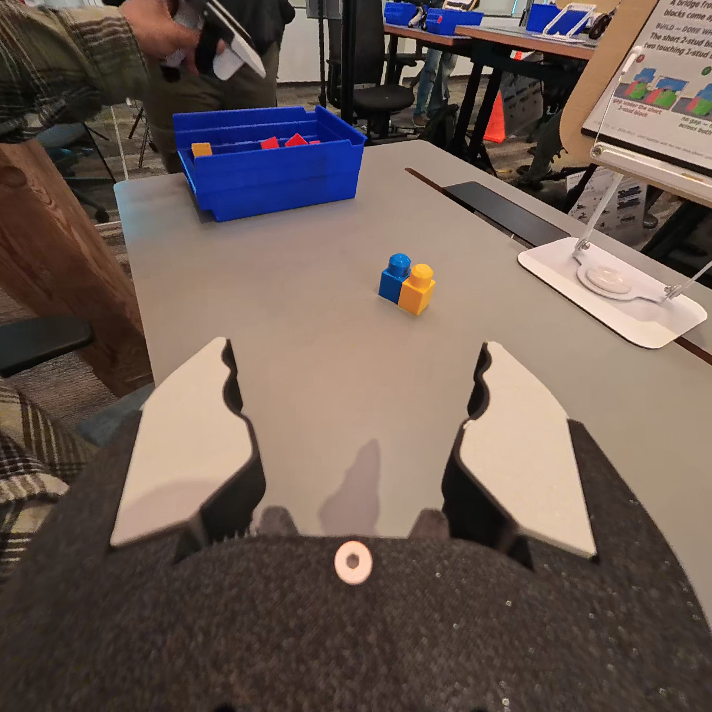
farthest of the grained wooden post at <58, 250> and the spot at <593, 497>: The grained wooden post at <58, 250>
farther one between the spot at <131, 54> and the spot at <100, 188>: The spot at <100, 188>
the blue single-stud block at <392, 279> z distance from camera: 379 mm
